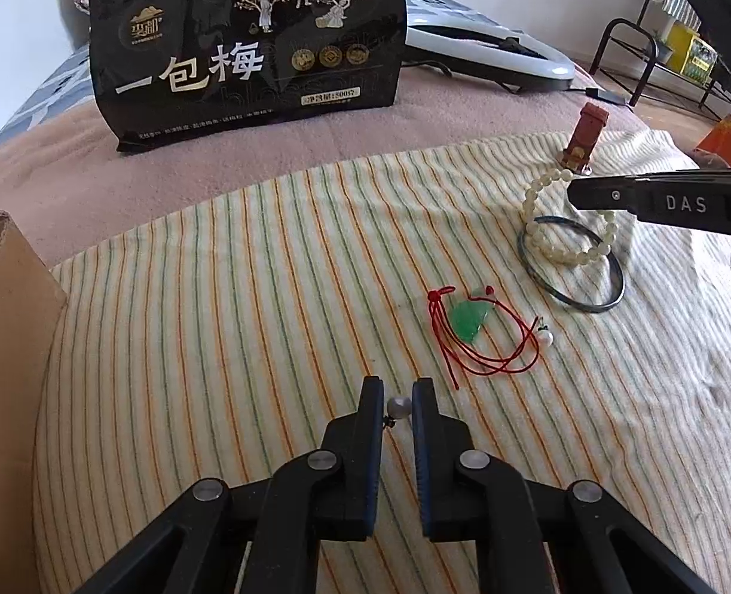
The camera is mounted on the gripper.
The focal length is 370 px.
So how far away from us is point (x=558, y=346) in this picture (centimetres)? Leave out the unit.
15.4
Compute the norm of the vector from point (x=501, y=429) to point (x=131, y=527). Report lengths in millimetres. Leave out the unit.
156
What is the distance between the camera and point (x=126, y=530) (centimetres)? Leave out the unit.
10.0
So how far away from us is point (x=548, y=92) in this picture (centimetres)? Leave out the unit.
33.0
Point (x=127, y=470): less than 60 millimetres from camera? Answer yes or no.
No.
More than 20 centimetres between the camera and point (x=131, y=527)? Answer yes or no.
No.
